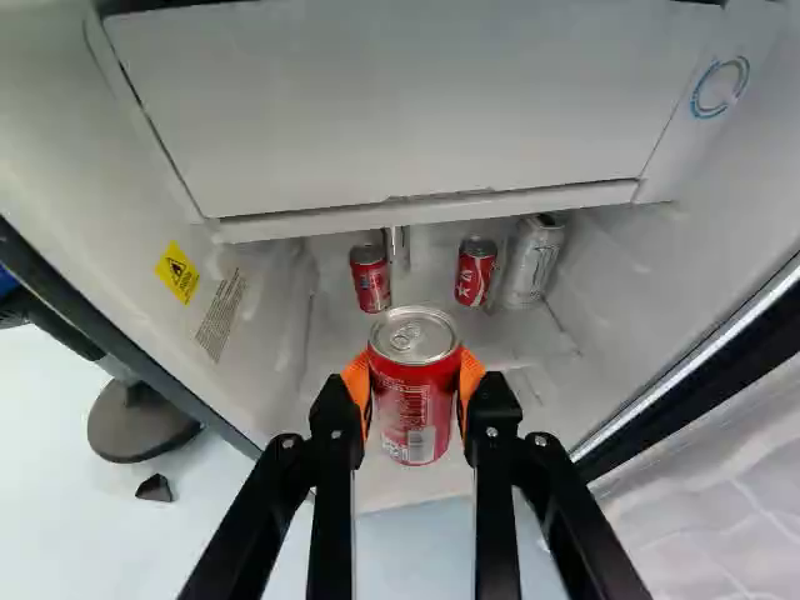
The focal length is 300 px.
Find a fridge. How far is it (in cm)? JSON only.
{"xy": [143, 161], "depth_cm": 16.1}
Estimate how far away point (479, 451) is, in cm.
11.9
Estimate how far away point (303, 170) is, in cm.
19.0
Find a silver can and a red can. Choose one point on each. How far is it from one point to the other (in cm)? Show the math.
Silver can: at (538, 238), depth ≈ 39.0 cm
Red can: at (368, 259), depth ≈ 40.9 cm
Gap in the image plane ≈ 22.7 cm
Depth gap = 40.9 - 39.0 = 1.9 cm
Total distance = √(gap in the image plane² + depth gap²) = √(22.7² + 1.9²) = 22.8 cm
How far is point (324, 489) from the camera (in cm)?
10.4
